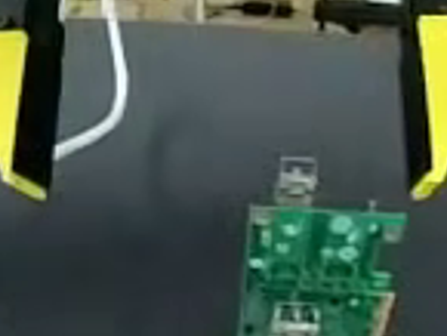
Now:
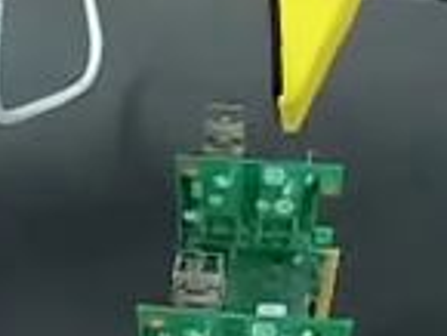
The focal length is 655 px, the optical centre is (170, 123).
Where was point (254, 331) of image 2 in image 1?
out of view
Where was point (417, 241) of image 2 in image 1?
[442, 278]
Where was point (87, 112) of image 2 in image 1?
[120, 150]
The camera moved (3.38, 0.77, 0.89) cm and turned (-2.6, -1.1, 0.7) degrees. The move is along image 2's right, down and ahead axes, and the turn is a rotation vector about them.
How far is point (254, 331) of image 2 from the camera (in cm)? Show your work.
Same point in image 1: out of view, so can't triangulate
Depth ≈ 18.9 cm
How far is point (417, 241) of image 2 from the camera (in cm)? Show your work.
Same point in image 1: (442, 278)
Lens distortion: too large to triangulate
Depth ≈ 41.0 cm
